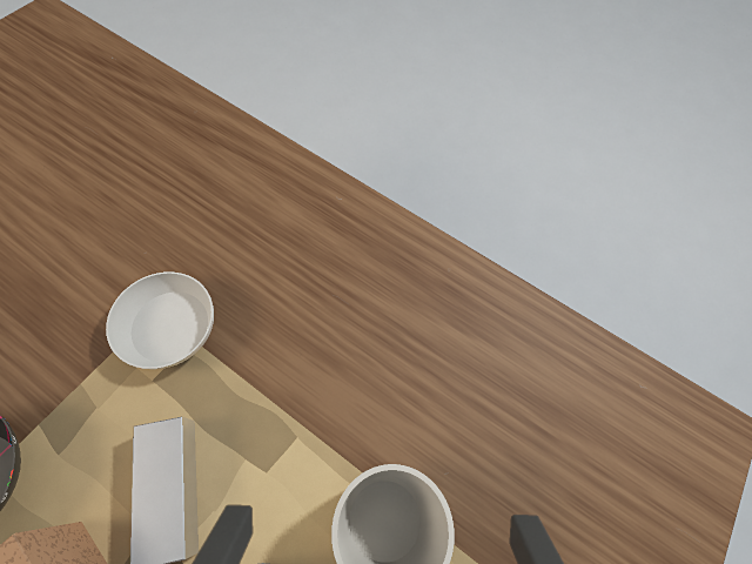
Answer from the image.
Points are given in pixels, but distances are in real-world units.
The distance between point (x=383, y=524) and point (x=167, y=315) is 250 mm.
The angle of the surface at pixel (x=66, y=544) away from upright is 0 degrees.
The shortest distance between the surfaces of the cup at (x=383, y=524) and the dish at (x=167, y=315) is 162 mm.
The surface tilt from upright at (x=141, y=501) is 90 degrees.
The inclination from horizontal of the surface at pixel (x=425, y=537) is 79 degrees.
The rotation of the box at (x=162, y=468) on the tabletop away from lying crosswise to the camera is 78 degrees.
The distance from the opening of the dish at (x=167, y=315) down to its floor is 21 mm.
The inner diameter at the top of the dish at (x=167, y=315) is 82 mm.
